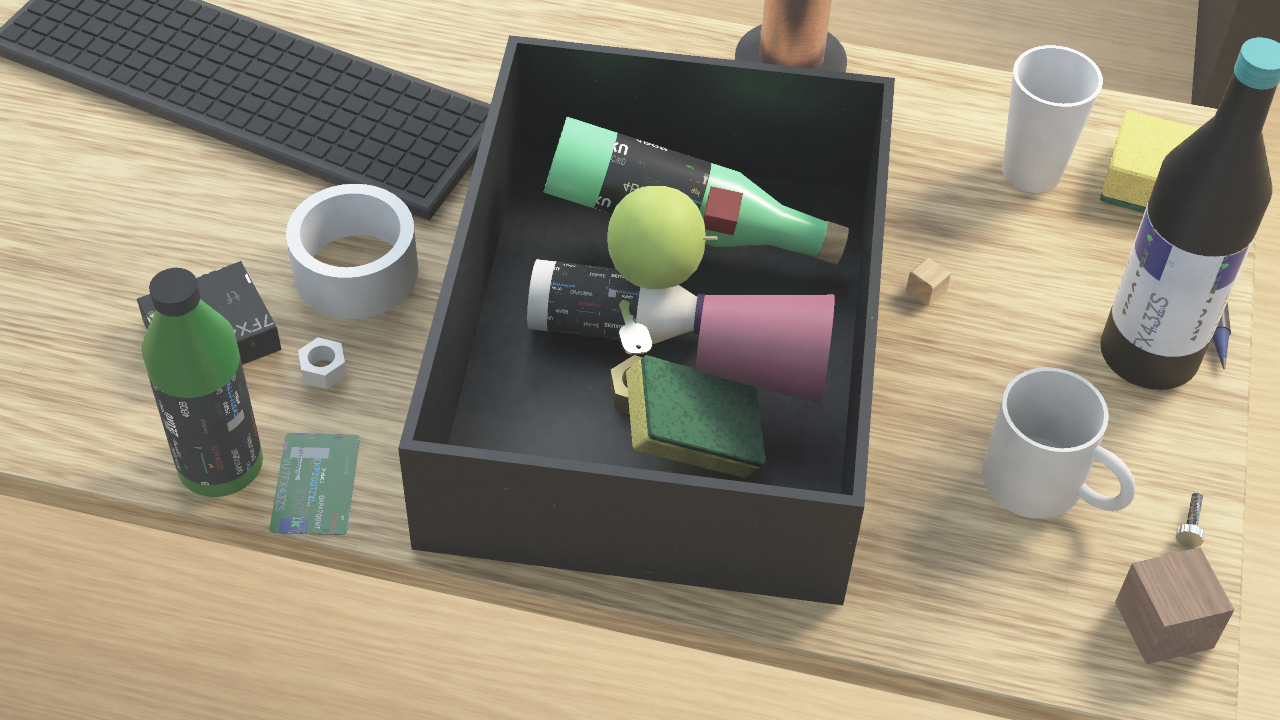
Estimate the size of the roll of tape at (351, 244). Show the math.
Physical size ≈ 10.6 cm
Endpoints: (342, 185), (364, 317)
Apparent size = √((364 - 342)² + (317 - 185)²) = 134 px
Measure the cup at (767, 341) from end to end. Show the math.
Physical size ≈ 9.1 cm
Endpoints: (699, 333), (829, 349)
Apparent size = √((829 - 699)² + (349 - 333)²) = 131 px
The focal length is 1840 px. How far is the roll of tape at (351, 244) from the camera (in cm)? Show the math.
Distance = focal length × physical size / apparent size = 1840 × 10.6 / 134 = 145.6 cm
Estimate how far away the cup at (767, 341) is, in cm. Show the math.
Distance = focal length × physical size / apparent size = 1840 × 9.1 / 131 = 127.8 cm
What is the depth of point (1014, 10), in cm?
280.9
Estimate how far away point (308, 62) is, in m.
1.554
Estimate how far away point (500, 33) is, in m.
1.608
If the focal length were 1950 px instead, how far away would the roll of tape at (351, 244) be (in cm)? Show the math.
Distance = focal length × physical size / apparent size = 1950 × 10.6 / 134 = 154.3 cm
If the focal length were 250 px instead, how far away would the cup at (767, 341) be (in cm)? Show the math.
Distance = focal length × physical size / apparent size = 250 × 9.1 / 131 = 17.4 cm
